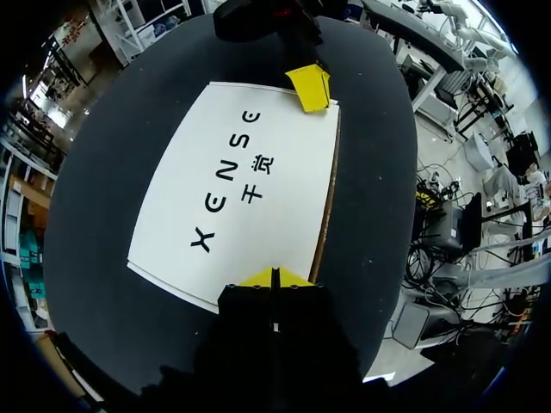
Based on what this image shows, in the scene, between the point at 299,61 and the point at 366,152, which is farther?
the point at 366,152

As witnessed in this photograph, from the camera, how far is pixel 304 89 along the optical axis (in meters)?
0.120

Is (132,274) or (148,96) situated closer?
(132,274)

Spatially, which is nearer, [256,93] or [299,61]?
[299,61]

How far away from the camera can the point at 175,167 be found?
0.133 m

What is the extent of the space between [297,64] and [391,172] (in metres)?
0.146

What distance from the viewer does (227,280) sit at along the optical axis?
103 millimetres

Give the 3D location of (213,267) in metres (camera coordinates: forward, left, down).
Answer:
(0.105, 0.041, 0.041)

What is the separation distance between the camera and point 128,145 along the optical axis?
183 millimetres

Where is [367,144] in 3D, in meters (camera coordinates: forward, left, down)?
(0.178, -0.101, -0.065)

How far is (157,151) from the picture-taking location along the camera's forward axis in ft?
0.583

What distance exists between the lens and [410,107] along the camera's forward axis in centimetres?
20.1

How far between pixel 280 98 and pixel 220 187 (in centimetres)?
9.7

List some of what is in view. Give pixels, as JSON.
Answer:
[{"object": "brown strip", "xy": [328, 204]}]

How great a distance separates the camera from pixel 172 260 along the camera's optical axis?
114 mm

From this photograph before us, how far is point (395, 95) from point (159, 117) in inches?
13.90

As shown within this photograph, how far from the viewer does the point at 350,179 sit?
6.58 inches

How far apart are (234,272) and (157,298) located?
4.50 inches
